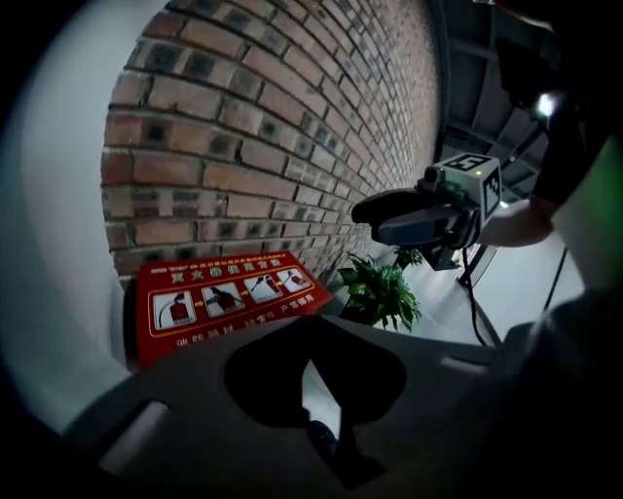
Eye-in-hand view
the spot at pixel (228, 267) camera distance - 29 centimeters
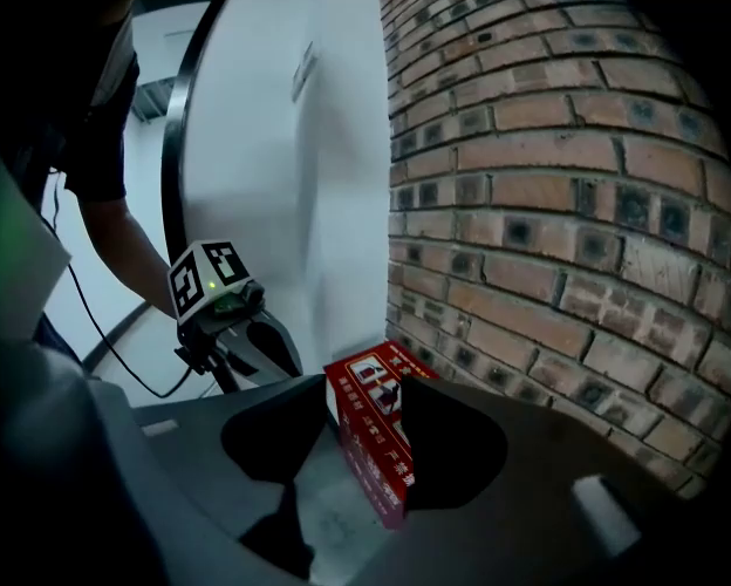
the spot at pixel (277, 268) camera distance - 50 centimeters
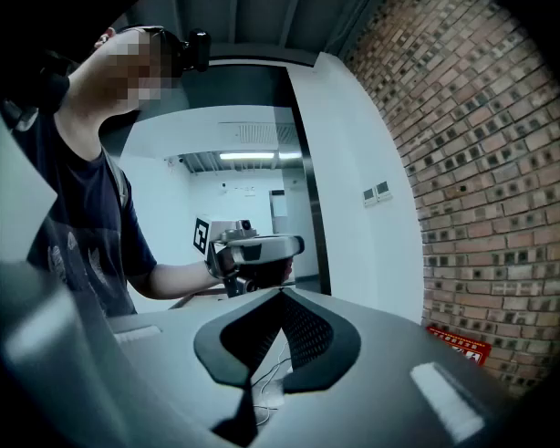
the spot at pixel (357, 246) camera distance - 68 centimeters
